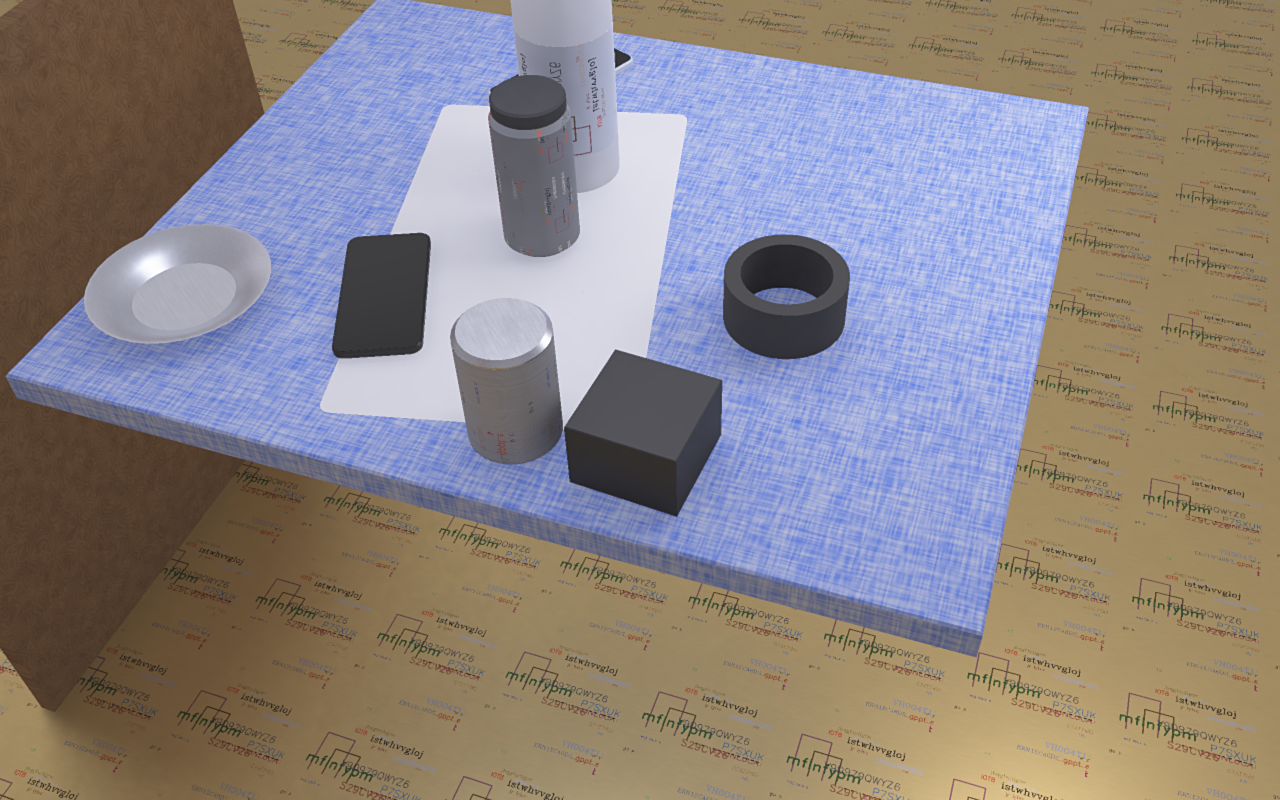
Prompt: So how far away from us is the jar @ column 534, row 165 in this picture?
Response: about 1063 mm

Prompt: Is the plate @ column 177, row 283 at less than 600 mm from the camera? Write 1 for yes and 0 for no.
Response: 0

Prompt: what depth is the can @ column 508, row 380 at
Response: about 900 mm

Prompt: Depth-wise, point column 453, row 638 or the phone @ column 383, row 296: which comes first?
Response: the phone @ column 383, row 296

Prompt: Which has the larger depth value, point column 163, row 772 or point column 113, row 380?
Response: point column 163, row 772

Prompt: Which object, point column 515, row 235 or point column 622, row 40, has more distance to the camera?
Response: point column 622, row 40

